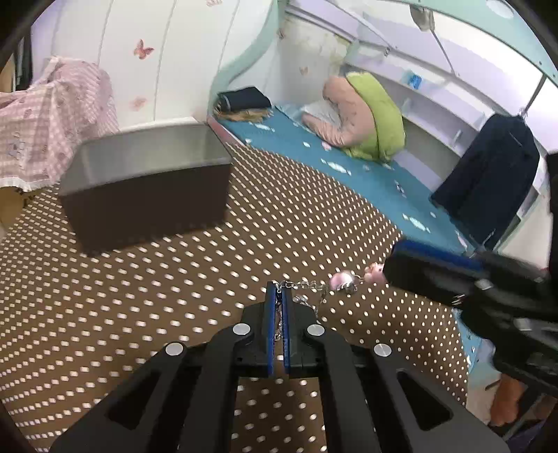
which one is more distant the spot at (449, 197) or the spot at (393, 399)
the spot at (449, 197)
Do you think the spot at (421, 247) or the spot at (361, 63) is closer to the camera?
the spot at (421, 247)
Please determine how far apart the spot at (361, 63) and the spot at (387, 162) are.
100.3 centimetres
